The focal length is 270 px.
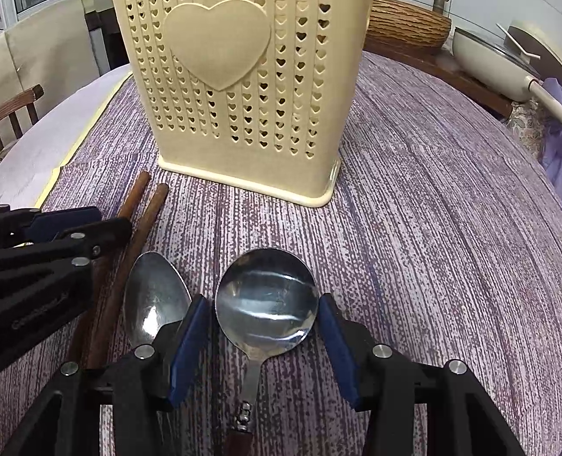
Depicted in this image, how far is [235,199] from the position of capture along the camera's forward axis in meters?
0.17

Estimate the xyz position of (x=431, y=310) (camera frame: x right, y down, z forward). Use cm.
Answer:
(8.4, 4.5, 12.7)

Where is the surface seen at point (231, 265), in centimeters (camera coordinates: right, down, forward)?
(-2.2, 1.6, 11.7)

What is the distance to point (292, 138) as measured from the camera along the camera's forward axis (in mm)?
137

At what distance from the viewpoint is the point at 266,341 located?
0.350ft

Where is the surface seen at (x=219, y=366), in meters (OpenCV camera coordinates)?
(-0.027, 0.062, 0.106)

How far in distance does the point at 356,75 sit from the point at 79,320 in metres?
0.19

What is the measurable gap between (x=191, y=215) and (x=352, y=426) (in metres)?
0.15

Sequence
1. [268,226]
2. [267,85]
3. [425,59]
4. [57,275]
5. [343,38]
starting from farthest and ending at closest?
[425,59] > [268,226] > [267,85] > [343,38] > [57,275]

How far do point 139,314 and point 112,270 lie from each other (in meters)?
0.04

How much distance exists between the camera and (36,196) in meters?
0.17

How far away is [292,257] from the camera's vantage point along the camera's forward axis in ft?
0.39

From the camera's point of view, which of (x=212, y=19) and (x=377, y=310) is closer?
(x=212, y=19)

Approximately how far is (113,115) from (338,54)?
271mm

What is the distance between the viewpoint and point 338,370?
82 mm

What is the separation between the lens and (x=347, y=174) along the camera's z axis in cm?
19.1

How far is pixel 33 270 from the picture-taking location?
5.5 cm

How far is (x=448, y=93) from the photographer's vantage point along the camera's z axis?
35.4cm

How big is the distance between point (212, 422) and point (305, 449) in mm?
42

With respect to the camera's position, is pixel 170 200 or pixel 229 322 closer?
pixel 229 322

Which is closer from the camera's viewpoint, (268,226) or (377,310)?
(377,310)

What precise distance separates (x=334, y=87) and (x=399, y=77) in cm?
36.5

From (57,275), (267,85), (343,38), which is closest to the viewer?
(57,275)
